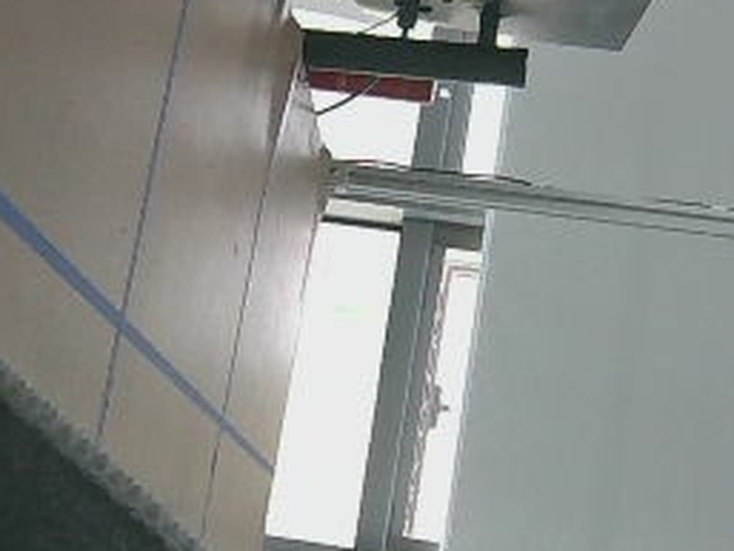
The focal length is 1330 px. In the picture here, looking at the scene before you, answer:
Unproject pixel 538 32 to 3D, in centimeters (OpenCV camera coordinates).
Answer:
(19.0, -26.9, 150.9)

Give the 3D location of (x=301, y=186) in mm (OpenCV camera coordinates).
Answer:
(-74, -99, 1496)

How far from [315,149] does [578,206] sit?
345 mm

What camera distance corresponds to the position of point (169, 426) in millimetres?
1014

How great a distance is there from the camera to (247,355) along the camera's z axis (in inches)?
50.99

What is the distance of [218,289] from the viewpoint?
1.133 meters

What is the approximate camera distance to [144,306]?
89.2cm

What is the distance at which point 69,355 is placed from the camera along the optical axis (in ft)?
2.426

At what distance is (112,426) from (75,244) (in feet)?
0.540

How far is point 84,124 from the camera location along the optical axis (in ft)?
2.359

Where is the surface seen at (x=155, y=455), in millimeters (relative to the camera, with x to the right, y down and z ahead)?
(-158, 135, 982)

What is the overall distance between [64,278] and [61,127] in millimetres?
85

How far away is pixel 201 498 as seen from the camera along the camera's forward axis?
1.163 m

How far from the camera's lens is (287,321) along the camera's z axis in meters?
1.536

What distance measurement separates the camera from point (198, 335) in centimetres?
107.8
